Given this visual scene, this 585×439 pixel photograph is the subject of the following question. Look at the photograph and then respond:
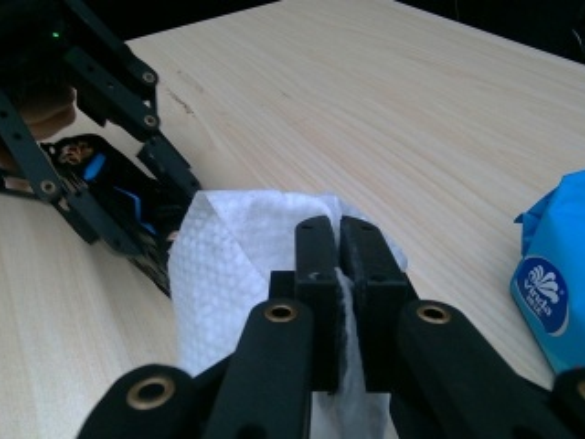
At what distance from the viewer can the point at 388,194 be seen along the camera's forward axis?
25.7 cm

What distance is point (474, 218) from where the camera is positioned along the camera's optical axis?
0.239 metres

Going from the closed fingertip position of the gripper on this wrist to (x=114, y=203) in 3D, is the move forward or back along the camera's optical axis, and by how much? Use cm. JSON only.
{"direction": "forward", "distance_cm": 7.0}

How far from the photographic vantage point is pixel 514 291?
18.9 cm

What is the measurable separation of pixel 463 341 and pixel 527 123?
1.016 ft

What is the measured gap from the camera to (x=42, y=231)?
0.809ft

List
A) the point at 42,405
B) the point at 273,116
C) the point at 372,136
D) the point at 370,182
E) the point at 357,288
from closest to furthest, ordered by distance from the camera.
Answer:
the point at 357,288, the point at 42,405, the point at 370,182, the point at 372,136, the point at 273,116

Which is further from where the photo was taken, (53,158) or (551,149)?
(551,149)

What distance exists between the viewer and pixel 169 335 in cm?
19.2

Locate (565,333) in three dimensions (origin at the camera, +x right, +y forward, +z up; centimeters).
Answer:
(10.5, 15.1, -4.4)

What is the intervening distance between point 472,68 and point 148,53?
0.338m

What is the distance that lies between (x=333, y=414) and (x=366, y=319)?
2.1 centimetres

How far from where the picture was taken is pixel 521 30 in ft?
4.456

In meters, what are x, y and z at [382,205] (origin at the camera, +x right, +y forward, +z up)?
(0.057, 0.250, 0.009)

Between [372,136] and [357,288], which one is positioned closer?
[357,288]

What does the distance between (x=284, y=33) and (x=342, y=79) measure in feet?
0.438

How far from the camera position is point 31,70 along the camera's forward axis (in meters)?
0.170

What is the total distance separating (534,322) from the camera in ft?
0.568

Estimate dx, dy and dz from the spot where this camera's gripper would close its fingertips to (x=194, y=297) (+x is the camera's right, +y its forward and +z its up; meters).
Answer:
(-0.037, 0.002, -0.016)

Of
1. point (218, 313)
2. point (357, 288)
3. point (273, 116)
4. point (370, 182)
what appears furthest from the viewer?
point (273, 116)

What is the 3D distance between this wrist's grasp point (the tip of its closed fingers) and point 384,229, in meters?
0.131

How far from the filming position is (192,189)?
0.195 metres

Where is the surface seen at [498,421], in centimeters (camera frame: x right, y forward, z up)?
(2.4, 4.6, -2.4)

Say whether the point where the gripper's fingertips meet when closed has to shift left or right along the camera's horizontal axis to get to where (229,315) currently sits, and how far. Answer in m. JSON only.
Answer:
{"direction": "left", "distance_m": 0.026}

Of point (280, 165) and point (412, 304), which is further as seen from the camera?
point (280, 165)

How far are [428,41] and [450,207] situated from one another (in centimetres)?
26.8

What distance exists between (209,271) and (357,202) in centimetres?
15.7
